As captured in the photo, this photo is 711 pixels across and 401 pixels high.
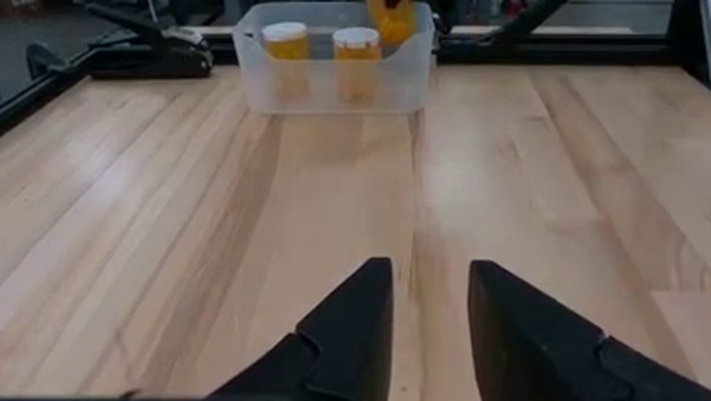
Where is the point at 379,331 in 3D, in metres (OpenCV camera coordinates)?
(0.003, 0.018, 0.080)

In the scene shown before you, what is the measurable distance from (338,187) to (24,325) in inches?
8.97

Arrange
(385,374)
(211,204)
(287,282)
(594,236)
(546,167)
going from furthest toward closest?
(546,167) > (211,204) > (594,236) > (287,282) > (385,374)

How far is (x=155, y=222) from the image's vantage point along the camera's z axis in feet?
1.410

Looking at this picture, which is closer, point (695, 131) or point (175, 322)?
point (175, 322)

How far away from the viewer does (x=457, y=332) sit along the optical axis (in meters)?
0.321

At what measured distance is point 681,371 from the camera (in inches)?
11.44

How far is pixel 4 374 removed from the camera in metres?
0.308

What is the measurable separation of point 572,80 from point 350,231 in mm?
399

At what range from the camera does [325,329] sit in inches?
3.03

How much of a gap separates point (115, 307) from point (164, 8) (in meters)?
3.115

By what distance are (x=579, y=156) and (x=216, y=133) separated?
333mm

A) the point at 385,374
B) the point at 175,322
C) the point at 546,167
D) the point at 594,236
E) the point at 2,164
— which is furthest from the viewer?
the point at 2,164

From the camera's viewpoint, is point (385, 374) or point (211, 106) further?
point (211, 106)

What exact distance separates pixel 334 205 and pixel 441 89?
27.3cm

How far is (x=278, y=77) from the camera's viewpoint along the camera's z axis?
57.3cm

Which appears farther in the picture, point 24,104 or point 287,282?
point 24,104

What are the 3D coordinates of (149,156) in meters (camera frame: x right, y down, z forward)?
(-0.179, -0.038, 0.523)

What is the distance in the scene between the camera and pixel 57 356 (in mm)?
318

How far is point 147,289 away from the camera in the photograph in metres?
0.364

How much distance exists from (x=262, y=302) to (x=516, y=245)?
0.557 feet

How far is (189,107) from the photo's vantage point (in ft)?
2.041

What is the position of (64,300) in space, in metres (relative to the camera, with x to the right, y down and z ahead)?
(-0.172, 0.059, 0.356)
